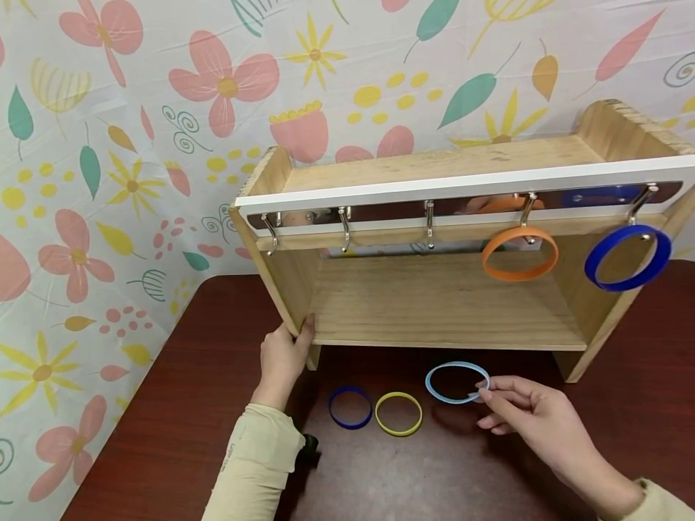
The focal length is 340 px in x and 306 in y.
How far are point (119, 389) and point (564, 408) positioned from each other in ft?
2.126

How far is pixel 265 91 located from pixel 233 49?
64mm

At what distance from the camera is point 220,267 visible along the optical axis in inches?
31.66

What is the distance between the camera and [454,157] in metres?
0.458

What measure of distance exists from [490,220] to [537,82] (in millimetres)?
236

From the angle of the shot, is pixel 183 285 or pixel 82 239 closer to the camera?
pixel 82 239

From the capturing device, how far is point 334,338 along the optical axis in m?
0.516

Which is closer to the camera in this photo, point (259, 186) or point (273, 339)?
point (259, 186)

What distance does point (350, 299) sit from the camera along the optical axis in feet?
1.871

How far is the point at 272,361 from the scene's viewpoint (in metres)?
0.479

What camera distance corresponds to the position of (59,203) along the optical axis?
1.547 feet

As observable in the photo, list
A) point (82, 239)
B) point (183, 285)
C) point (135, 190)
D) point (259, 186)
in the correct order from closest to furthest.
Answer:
1. point (259, 186)
2. point (82, 239)
3. point (135, 190)
4. point (183, 285)

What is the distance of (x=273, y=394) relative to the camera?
448 mm

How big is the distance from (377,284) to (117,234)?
47.2 cm

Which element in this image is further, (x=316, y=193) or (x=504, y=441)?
(x=504, y=441)

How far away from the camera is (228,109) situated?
477mm

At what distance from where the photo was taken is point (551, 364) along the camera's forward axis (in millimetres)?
546

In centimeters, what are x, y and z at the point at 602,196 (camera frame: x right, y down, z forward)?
(22.4, -6.3, 32.7)

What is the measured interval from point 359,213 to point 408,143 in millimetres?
191

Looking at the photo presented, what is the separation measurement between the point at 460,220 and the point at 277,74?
1.061ft

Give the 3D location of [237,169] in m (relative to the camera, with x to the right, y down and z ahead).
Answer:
(-0.180, -0.166, 0.549)

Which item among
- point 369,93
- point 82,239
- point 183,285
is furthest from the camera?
point 183,285

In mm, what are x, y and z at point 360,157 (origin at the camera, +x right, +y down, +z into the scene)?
(19, -172, 519)
